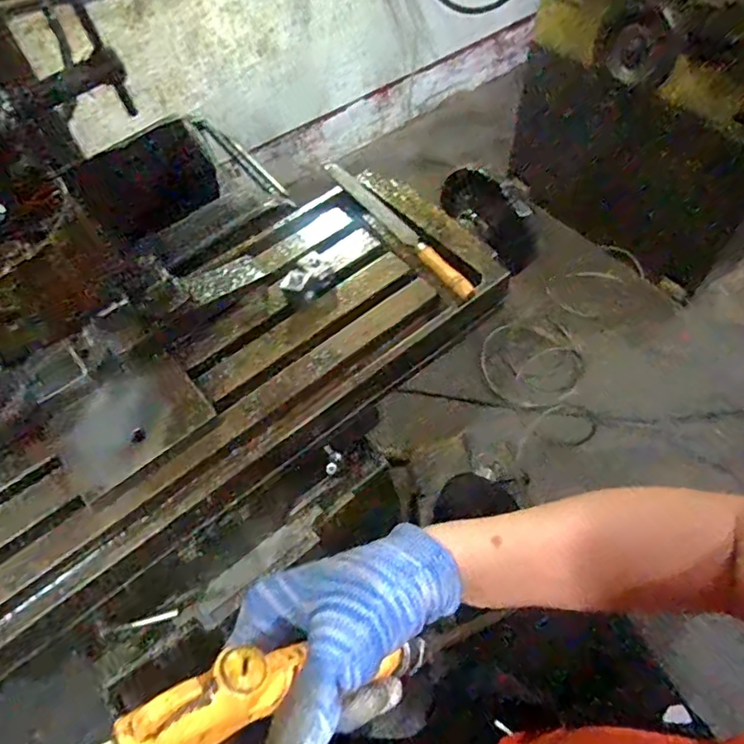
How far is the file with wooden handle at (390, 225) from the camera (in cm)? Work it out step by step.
Edges: (323, 166), (470, 299)
Physical span ≈ 22.4 cm
Span in pixels = √((470 − 323)² + (299 − 166)²) = 198 px
Focal length ≈ 550 px
Depth = focal length × physical span / span in pixels = 550 × 22.4 / 198 = 62.2 cm
